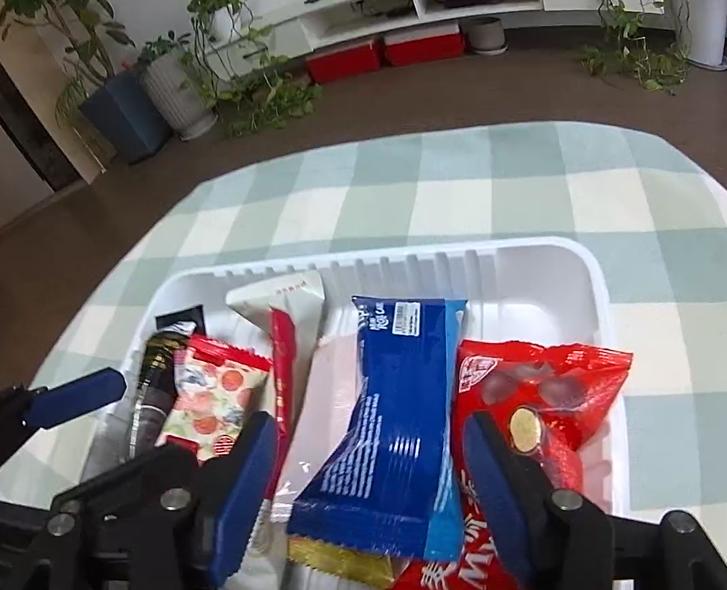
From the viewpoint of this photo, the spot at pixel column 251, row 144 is 164cm away.
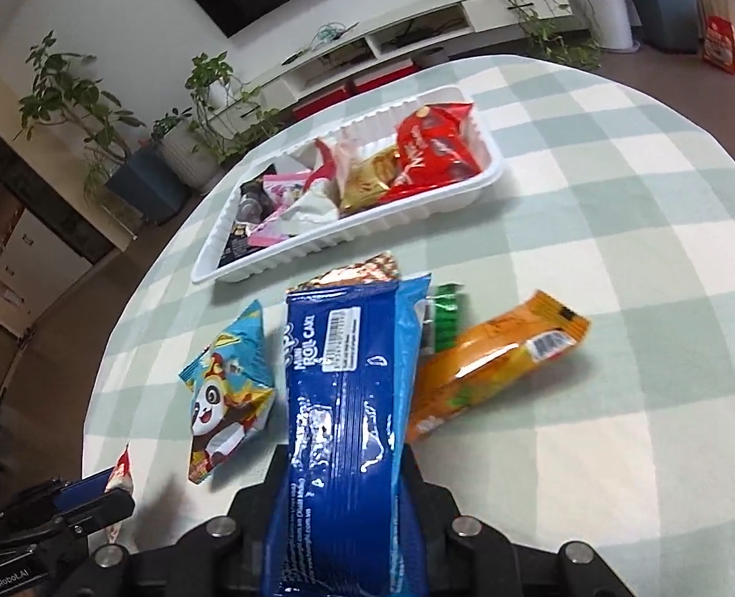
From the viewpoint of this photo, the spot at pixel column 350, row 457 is 9cm away.
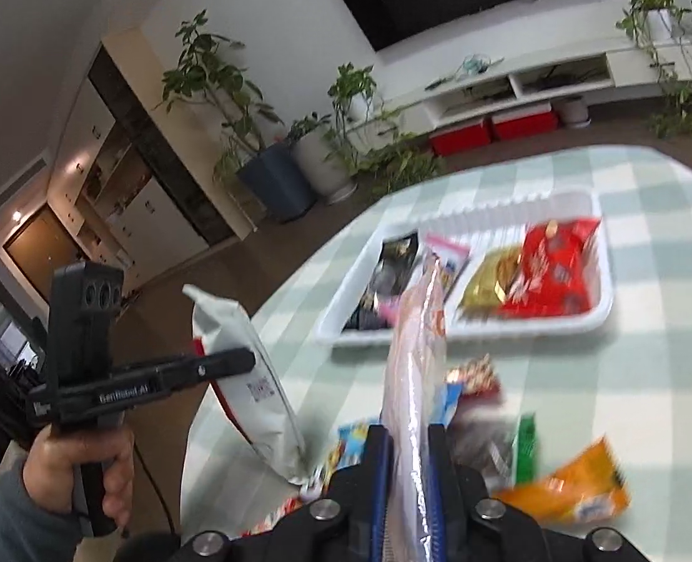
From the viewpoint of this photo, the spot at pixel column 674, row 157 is 105cm away.
